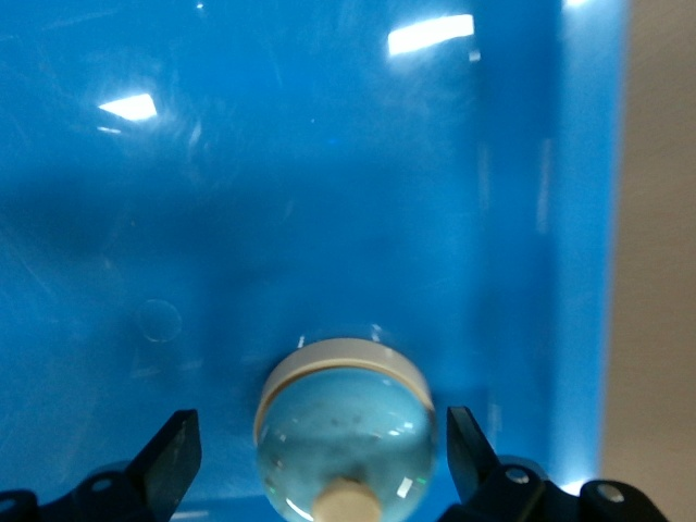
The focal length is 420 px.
viewer distance to the spot at pixel x=306, y=387:
13.5 cm
the bell located at x=345, y=419 distance from viewpoint:
12.7 cm
the spot at pixel x=21, y=258 distance from the bell located at x=345, y=419:
12.2 cm
true distance the spot at pixel x=306, y=387 to the spot at pixel x=514, y=94:
10.9 cm
